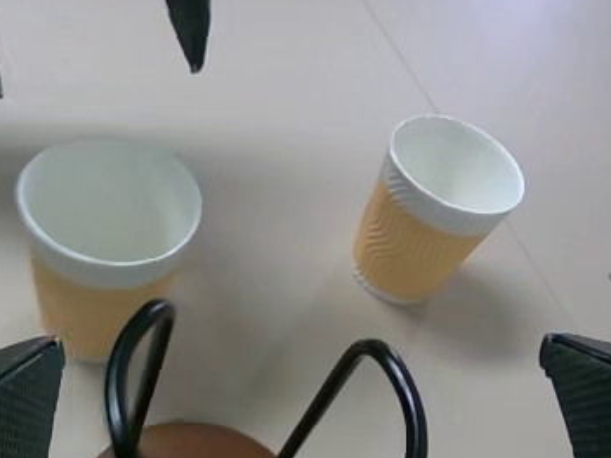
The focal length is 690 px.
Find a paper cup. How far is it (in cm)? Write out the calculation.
Pixel: (450, 183)
Edges: (356, 274), (485, 136)
Apparent span = √((485 - 356)² + (274 - 136)²) = 189 px
Physical span ≈ 10.2 cm
Depth = focal length × physical span / apparent span = 690 × 10.2 / 189 = 37.2 cm
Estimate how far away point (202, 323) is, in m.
0.354
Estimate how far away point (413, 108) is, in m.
0.522
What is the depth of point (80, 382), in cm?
31.7
